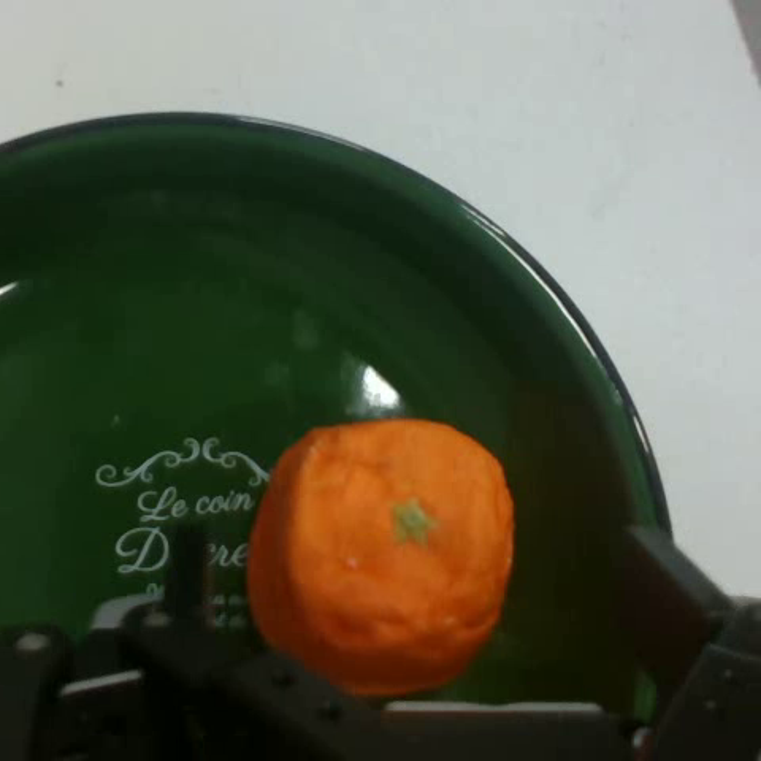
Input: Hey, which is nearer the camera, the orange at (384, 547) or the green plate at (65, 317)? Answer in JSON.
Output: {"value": "orange"}
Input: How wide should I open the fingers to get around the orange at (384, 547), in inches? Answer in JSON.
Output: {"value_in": 2.4}
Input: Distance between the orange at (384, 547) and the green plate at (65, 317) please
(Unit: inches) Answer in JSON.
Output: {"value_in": 4.5}
